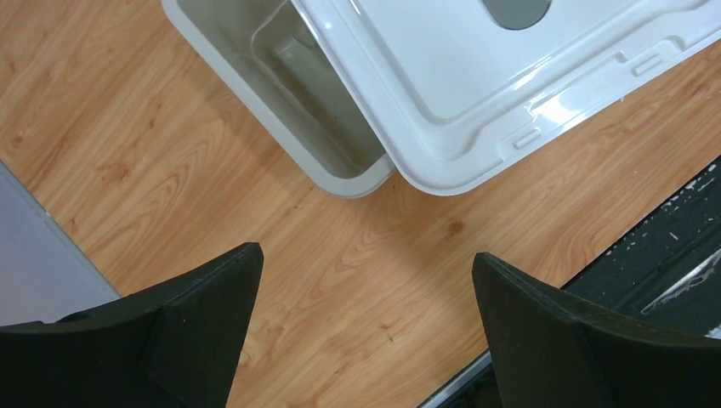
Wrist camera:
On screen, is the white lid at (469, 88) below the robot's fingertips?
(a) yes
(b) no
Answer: (b) no
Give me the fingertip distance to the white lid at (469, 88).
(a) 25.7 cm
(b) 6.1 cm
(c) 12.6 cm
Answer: (c) 12.6 cm
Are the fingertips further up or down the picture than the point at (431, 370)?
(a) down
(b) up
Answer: (b) up
